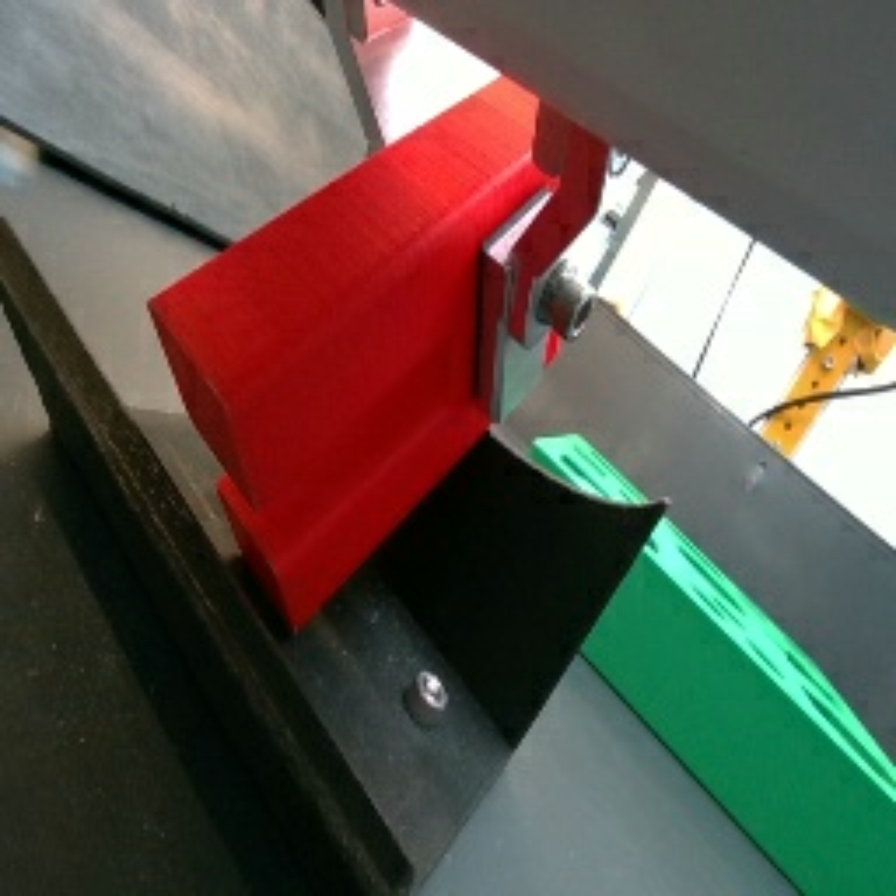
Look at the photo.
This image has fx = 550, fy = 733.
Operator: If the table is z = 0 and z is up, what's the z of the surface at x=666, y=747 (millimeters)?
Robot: 0 mm
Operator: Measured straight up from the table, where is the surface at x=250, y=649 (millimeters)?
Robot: 35 mm
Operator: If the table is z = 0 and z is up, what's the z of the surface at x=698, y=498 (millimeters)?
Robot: 75 mm
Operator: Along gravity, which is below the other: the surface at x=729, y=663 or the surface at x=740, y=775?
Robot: the surface at x=740, y=775
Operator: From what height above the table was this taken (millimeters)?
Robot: 82 mm
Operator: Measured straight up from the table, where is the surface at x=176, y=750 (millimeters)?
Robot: 0 mm
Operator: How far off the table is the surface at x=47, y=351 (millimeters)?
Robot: 33 mm
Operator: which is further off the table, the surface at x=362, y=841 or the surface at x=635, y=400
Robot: the surface at x=635, y=400
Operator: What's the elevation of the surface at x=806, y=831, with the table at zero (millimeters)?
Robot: 19 mm
